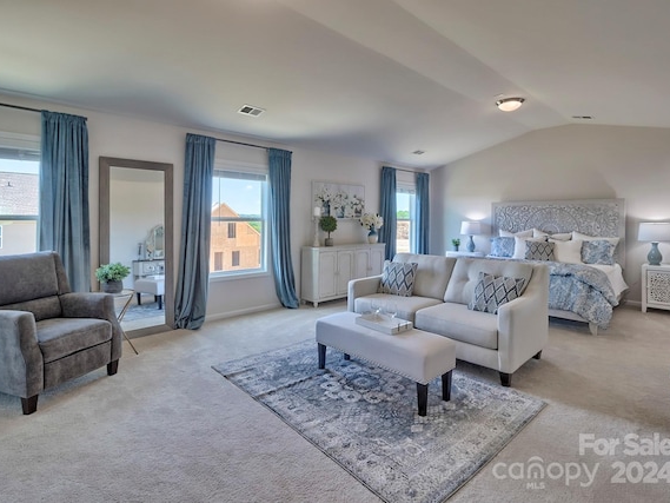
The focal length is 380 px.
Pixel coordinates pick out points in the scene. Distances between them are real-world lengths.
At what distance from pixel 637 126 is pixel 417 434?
603 centimetres

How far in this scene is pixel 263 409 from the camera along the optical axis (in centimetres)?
262

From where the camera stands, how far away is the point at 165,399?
2.74 m

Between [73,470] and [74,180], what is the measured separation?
2763 millimetres

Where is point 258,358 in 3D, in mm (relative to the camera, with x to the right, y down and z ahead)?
(-722, 1009, 3546)

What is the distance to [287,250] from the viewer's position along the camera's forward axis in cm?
558

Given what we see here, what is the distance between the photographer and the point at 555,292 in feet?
15.5

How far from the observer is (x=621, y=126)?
591 centimetres

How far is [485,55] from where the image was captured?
3.51 metres

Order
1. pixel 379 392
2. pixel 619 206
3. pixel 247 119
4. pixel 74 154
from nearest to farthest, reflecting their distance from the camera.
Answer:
pixel 379 392 < pixel 74 154 < pixel 247 119 < pixel 619 206

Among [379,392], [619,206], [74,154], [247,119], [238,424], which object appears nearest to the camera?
[238,424]

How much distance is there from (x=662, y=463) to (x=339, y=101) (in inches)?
159

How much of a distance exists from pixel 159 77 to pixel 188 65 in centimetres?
32

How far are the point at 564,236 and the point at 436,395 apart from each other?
4.72 meters

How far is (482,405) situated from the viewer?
2.69m

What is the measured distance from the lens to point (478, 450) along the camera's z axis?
2170mm

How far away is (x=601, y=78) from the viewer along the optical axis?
3702 millimetres

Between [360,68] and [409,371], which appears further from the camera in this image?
[360,68]

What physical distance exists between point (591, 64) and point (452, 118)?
2.13 meters

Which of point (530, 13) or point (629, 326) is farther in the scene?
point (629, 326)

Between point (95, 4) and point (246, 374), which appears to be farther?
point (246, 374)

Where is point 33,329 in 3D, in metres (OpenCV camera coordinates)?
(-2.09, 0.54, 2.56)

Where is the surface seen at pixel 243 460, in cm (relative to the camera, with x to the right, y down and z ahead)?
(-51, 115, 207)
